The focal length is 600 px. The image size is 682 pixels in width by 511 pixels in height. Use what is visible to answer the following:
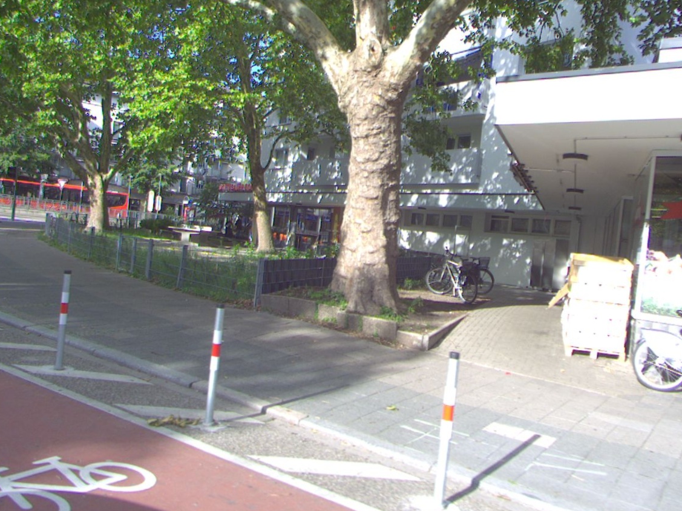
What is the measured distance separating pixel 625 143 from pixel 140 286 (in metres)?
9.14

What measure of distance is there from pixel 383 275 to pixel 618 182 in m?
5.45

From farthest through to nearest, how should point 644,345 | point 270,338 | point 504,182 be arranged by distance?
point 504,182
point 270,338
point 644,345

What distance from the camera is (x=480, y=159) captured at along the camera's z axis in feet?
79.1

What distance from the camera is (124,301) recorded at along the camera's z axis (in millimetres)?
10110

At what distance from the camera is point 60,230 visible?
65.0 ft

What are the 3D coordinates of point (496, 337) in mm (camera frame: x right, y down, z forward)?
(2453, 1243, 9254)

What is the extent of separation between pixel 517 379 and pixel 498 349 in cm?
140

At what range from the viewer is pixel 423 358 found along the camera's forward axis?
779cm

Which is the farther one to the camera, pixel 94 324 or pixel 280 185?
pixel 280 185

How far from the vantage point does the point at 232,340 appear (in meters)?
7.75

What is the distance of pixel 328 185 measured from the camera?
33778 millimetres

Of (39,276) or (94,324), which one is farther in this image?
(39,276)

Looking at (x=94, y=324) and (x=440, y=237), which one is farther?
(x=440, y=237)

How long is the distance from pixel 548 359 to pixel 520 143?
9.70 feet

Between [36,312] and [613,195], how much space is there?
460 inches

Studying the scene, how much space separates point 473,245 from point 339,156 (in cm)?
1104

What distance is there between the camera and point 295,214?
36.9 m

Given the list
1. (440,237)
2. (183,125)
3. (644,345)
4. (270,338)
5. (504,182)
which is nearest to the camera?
(644,345)

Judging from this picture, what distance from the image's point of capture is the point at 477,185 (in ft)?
80.3

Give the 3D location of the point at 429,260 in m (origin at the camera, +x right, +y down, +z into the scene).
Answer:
(3.23, 0.18, 21.39)

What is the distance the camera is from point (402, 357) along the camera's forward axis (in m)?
7.71

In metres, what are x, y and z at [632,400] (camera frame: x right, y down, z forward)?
(3.33, 1.59, 6.65)
